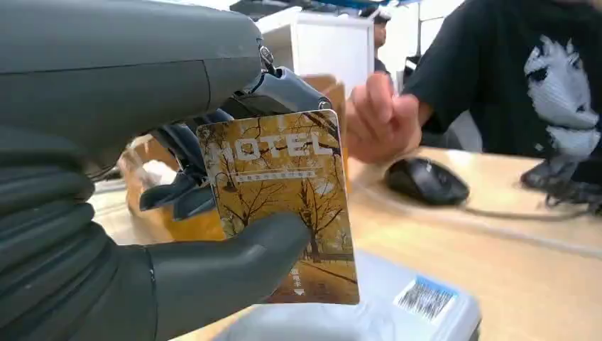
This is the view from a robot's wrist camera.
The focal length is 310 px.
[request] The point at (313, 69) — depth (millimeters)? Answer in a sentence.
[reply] The distance from the camera to the point at (313, 69) is 574 mm.
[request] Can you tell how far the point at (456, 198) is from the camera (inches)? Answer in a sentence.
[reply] The point at (456, 198) has a depth from the camera of 14.3 in.
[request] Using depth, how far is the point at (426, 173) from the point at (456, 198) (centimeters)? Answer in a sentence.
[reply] The actual distance between the point at (426, 173) and the point at (456, 198) is close to 4.5 cm.
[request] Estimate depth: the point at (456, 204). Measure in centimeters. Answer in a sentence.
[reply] The point at (456, 204) sits 36.5 cm from the camera.
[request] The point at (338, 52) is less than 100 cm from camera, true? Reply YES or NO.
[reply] YES
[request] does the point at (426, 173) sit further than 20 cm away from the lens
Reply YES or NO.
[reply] YES
